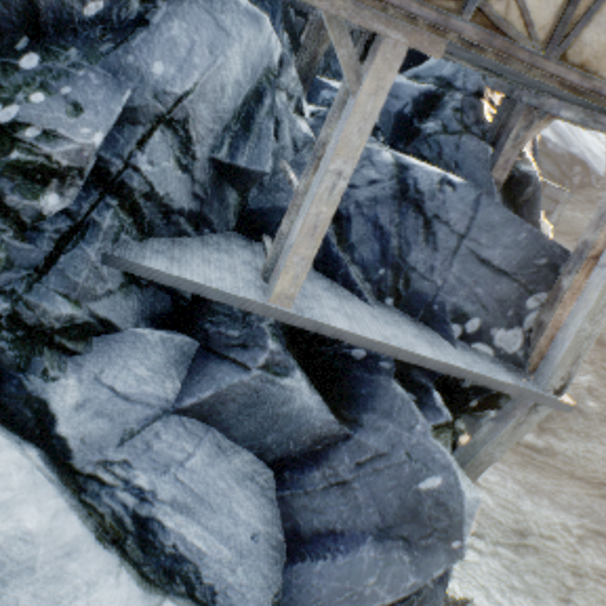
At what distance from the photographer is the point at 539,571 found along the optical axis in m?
16.8

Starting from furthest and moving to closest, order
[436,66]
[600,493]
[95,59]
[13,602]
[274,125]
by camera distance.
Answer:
[600,493], [436,66], [274,125], [95,59], [13,602]

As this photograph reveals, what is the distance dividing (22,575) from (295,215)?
156 inches

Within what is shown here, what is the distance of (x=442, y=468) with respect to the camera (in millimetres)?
7378

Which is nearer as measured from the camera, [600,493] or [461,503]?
[461,503]

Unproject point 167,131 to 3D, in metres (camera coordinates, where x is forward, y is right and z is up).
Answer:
(6.34, -1.34, 1.70)

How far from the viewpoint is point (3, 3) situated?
486 cm

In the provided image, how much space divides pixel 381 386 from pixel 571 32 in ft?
13.3

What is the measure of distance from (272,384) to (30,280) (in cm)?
264

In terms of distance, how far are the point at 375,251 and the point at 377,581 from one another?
3580 millimetres

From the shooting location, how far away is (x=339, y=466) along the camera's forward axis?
754cm

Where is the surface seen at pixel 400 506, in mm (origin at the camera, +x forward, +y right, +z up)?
(7370, 962, -1989)

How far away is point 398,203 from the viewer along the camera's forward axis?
28.3ft

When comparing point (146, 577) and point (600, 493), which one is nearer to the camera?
point (146, 577)

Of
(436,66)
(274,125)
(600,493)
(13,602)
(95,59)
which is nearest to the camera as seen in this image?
(13,602)

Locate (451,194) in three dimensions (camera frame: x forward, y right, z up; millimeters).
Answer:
(8527, 1846, 1423)

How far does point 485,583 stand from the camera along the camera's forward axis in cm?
1605

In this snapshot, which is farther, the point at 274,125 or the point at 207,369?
the point at 274,125

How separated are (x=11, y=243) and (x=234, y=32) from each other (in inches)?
122

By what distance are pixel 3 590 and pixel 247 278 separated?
11.7 ft

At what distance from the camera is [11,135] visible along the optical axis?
17.0ft

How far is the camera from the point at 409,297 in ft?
27.3

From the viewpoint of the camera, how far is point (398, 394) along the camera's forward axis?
25.0ft
